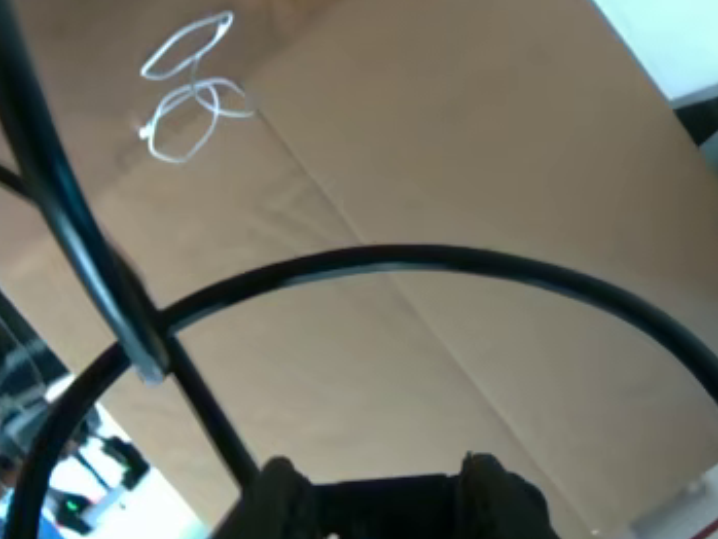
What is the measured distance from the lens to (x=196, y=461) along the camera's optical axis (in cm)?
88.7

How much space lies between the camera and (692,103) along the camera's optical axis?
78.8 centimetres

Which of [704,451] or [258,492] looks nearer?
[258,492]

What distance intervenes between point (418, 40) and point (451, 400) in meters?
0.458

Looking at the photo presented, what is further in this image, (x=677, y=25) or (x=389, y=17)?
(x=389, y=17)

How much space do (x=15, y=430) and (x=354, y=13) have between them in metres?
1.842

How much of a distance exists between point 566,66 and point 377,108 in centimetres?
24.2

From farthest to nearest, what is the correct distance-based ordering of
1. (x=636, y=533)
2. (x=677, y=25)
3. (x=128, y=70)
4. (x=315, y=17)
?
(x=636, y=533) → (x=315, y=17) → (x=677, y=25) → (x=128, y=70)

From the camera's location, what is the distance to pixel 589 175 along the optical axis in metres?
0.831

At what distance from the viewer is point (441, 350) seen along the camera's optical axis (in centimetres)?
85.8

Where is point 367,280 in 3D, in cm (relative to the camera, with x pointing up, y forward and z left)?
(-1.4, 85.2, -1.1)

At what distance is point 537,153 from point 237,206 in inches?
15.15

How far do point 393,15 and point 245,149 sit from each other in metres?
0.249

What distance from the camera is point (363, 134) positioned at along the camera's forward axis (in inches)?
32.94

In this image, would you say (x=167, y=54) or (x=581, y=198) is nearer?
(x=167, y=54)

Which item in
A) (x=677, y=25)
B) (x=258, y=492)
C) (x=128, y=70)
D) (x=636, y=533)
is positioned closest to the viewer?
(x=258, y=492)

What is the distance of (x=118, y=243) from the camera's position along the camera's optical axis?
85.8cm

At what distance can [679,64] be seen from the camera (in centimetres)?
75.0

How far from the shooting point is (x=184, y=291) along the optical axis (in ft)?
2.830

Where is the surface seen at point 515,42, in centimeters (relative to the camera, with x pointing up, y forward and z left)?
(28.4, 81.8, -19.5)

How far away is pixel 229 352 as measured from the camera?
2.846 ft

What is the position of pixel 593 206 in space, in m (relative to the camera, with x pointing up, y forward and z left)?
(0.080, 0.834, -0.297)

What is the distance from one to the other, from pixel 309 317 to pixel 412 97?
12.09 inches
